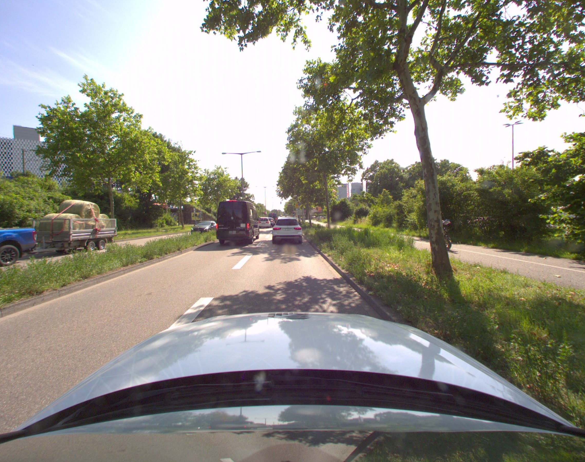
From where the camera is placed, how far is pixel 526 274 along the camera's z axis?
6406mm

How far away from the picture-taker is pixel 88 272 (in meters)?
5.98

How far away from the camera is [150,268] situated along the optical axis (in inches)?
305

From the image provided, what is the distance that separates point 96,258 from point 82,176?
13770 millimetres

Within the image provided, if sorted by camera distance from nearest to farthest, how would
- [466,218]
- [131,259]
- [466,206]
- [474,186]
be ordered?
[131,259] → [474,186] → [466,218] → [466,206]

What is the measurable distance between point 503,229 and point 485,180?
274 cm

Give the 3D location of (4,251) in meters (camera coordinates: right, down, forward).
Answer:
(-10.35, 0.70, 8.70)

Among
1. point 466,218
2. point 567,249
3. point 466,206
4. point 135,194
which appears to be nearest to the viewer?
point 567,249

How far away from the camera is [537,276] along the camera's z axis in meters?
6.15

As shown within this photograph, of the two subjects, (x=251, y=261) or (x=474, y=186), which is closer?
(x=251, y=261)

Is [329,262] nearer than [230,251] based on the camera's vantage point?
Yes

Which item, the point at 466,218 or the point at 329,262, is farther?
the point at 466,218

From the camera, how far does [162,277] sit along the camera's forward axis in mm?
6634

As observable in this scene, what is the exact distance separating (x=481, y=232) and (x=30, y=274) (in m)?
18.2

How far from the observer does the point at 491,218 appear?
12.4 metres

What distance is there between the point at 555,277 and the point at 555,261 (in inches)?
103

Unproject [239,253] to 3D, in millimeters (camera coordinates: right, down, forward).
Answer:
(-2362, 979, 11091)

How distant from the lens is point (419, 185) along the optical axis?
1750 centimetres

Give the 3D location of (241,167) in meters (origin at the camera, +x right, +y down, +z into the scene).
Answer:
(-6.80, -8.28, 32.50)

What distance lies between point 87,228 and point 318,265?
12.6 metres

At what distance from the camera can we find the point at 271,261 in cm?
891

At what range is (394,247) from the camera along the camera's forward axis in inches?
385

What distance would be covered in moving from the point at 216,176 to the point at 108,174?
32904 millimetres
